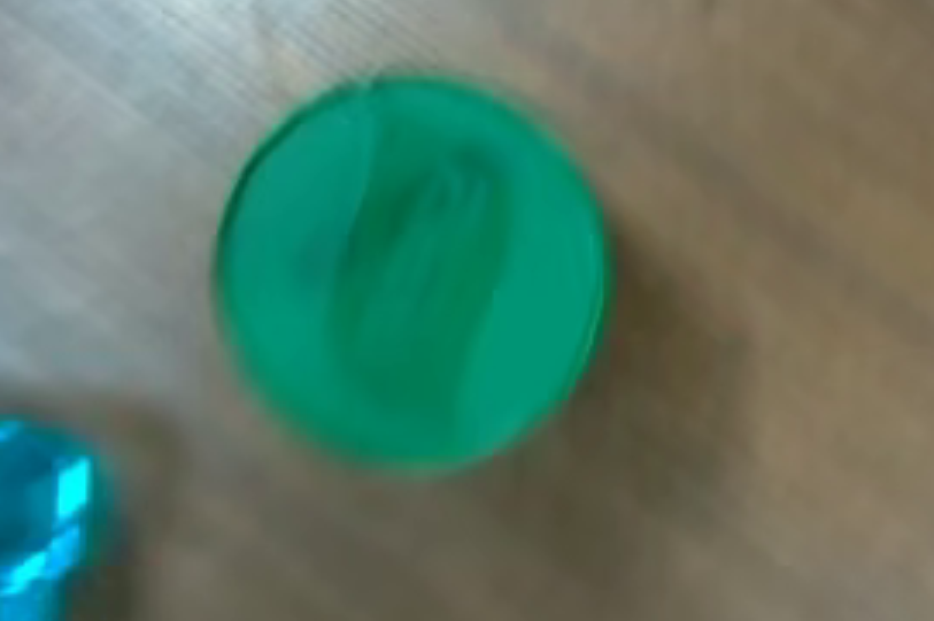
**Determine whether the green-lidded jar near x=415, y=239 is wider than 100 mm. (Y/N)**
N

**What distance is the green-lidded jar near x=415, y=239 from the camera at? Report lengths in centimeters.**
18.1 cm

